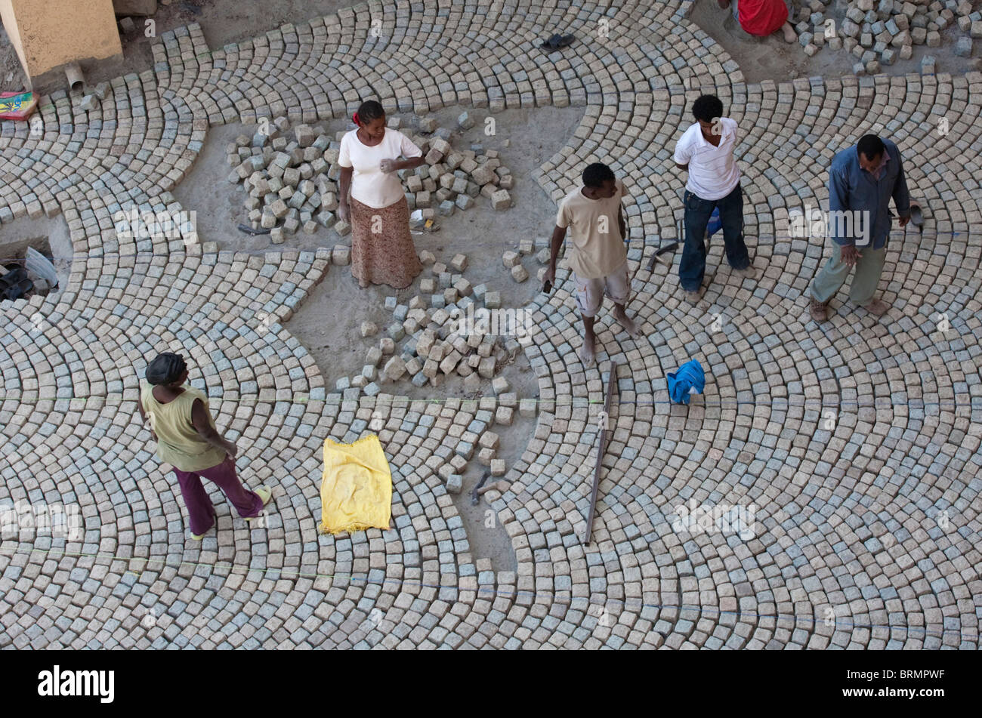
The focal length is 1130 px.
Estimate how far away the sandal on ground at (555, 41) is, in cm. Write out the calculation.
Edges: (540, 49), (573, 35)
Real size ≈ 34.8 cm
Apparent size = √((573 − 540)² + (49 − 35)²) = 36 px
Distance from the camera = focal length × real size ÷ apparent size = 1130 × 34.8 ÷ 36 = 1092.3 cm
